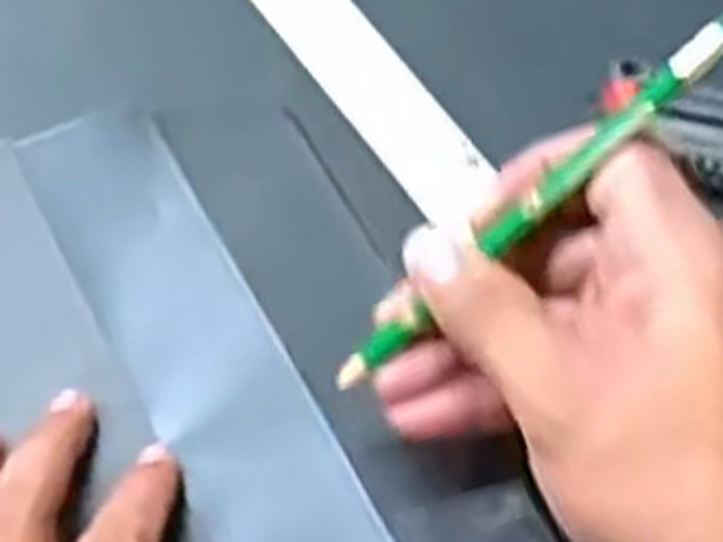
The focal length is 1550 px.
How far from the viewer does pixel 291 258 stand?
489 millimetres

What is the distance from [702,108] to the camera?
509mm

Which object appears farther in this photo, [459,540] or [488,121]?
[488,121]

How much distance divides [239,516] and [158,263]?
0.083 metres

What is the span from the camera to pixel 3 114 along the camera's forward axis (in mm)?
515

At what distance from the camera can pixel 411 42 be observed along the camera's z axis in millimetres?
523

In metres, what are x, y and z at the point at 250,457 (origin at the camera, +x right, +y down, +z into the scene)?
(-0.032, 0.054, 0.445)

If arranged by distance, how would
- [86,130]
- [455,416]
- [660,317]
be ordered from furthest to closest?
[86,130] → [455,416] → [660,317]

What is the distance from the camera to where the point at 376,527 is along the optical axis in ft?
1.436

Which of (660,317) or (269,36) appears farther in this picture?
(269,36)

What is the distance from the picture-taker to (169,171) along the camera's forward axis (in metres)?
0.487

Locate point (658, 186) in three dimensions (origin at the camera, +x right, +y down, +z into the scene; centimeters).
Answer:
(7.4, -2.1, 39.3)

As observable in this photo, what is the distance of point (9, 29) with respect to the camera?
530 millimetres

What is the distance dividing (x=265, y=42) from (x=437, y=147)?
7.1cm

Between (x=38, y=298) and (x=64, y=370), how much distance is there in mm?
25

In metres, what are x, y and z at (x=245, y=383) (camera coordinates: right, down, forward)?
(-0.034, 0.033, 0.455)

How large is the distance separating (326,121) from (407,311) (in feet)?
0.368

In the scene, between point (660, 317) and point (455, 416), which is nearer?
point (660, 317)

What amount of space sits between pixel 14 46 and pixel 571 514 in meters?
0.266

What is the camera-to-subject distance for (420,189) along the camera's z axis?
493 millimetres

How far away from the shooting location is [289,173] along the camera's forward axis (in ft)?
1.648

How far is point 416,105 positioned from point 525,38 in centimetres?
5.0

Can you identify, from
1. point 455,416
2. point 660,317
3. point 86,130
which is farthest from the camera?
point 86,130
